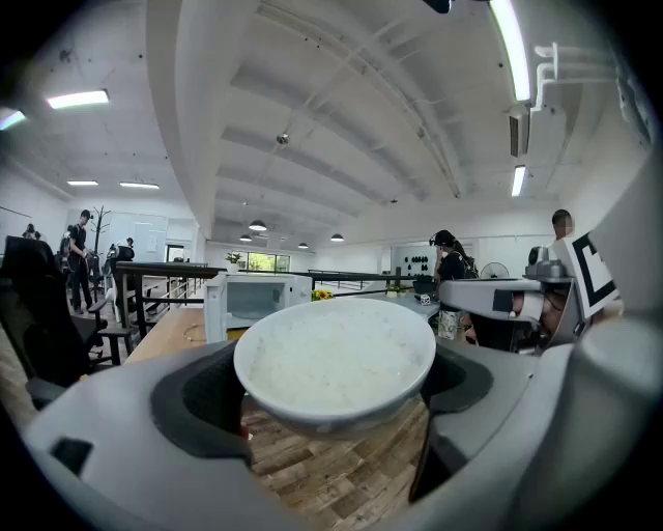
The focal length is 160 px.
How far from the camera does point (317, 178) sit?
435.3 cm

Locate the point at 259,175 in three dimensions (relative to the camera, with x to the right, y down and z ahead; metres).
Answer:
(-2.186, -2.740, 4.099)

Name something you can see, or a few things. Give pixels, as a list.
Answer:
- bowl (334, 359)

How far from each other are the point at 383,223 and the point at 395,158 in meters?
2.815

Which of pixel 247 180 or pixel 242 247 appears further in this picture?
pixel 242 247

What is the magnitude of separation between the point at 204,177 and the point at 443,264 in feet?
14.409

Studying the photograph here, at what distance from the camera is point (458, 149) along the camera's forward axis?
2.152 metres

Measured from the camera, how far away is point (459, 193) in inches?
136.23

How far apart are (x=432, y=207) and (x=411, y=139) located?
286.5cm

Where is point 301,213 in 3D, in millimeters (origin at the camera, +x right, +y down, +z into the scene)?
(-1235, -2194, 6176)

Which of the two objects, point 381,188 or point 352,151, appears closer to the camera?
point 352,151

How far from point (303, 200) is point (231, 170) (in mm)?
2600

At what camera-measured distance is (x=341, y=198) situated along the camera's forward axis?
18.261 feet

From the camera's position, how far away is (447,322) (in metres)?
1.308

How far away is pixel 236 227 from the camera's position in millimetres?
6121

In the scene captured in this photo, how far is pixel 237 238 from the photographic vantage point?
6165 mm

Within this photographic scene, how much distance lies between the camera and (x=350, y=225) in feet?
21.818

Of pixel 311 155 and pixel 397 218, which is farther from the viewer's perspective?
pixel 397 218
